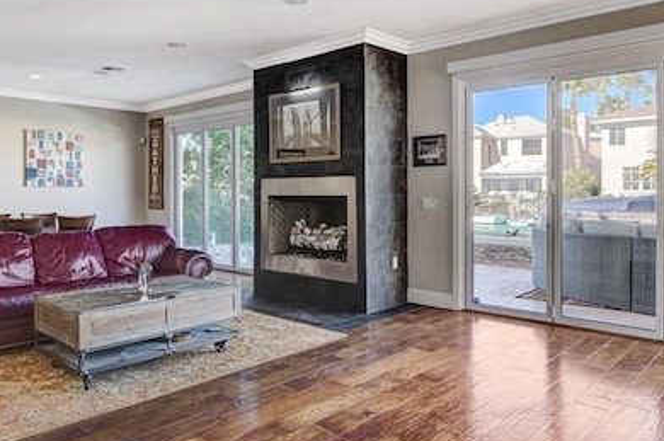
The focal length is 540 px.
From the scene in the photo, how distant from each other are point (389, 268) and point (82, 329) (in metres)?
3.19

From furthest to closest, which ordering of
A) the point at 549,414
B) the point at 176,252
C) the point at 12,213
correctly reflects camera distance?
the point at 12,213 > the point at 176,252 > the point at 549,414

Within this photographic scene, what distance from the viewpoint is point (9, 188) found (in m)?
7.47

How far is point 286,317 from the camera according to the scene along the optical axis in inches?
202

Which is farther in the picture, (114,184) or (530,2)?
(114,184)

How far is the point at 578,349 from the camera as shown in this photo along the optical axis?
4272mm

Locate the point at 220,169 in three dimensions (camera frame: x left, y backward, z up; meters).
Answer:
(1.75, -8.18, 0.80)

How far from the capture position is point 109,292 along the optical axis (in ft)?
12.6

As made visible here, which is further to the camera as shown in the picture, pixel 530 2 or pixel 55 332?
pixel 530 2

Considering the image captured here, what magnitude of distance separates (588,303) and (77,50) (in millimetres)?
5609

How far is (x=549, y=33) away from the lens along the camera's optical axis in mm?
4836

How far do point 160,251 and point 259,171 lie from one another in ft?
4.91

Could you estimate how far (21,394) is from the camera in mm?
3117

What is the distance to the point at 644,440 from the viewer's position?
9.21 ft

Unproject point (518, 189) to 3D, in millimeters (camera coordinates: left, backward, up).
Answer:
(-1715, -5177, 301)

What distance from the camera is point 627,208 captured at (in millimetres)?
4610

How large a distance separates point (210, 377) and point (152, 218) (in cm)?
636

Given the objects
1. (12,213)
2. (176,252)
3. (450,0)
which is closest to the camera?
(450,0)

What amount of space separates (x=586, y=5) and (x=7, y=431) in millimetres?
5039

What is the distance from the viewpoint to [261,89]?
6.10m

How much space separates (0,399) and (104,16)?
10.4 feet

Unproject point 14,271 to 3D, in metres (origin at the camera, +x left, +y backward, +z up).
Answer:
(2.70, -4.36, -0.43)
